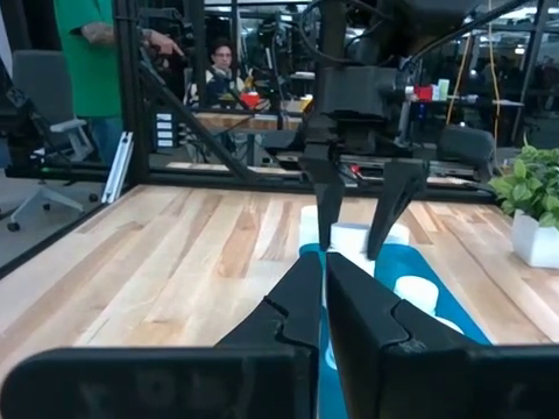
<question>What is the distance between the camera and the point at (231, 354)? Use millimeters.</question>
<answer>Approximately 35 millimeters.</answer>
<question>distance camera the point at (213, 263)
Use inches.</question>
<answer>I'd estimate 19.4 inches.</answer>
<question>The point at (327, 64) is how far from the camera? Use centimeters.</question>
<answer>Roughly 26.8 centimeters.</answer>
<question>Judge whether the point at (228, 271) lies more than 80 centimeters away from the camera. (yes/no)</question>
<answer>No</answer>
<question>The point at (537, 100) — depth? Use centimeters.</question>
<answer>I'd say 403.1 centimeters.</answer>
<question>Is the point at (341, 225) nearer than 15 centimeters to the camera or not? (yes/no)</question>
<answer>No</answer>
